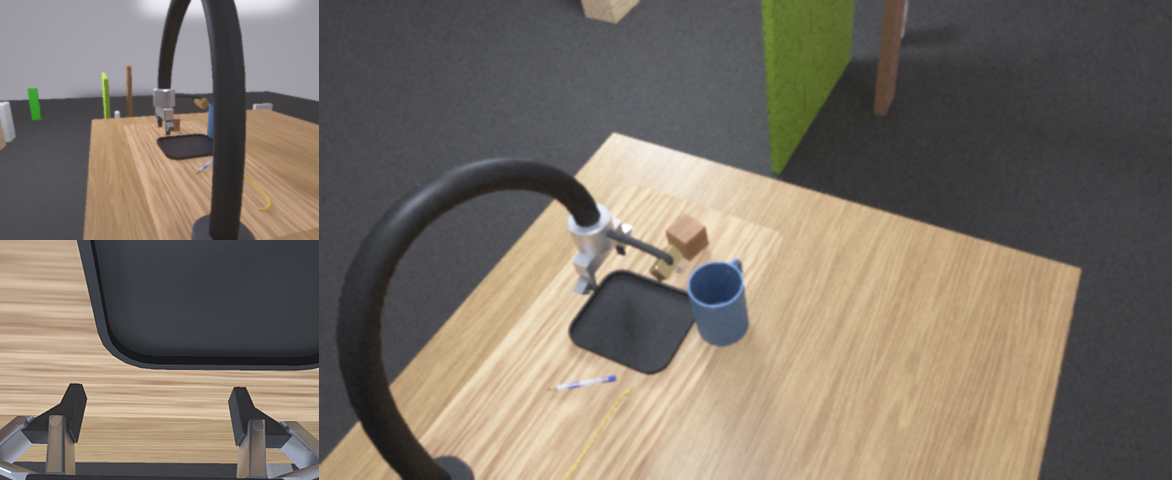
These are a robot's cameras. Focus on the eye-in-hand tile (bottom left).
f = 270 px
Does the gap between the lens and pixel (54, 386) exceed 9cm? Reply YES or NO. YES.
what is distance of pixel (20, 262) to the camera 13cm.
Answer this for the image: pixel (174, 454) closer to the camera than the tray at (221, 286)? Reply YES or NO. NO.
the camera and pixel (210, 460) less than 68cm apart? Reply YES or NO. YES.
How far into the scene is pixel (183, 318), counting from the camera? 15cm.
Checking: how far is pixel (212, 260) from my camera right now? 12cm.
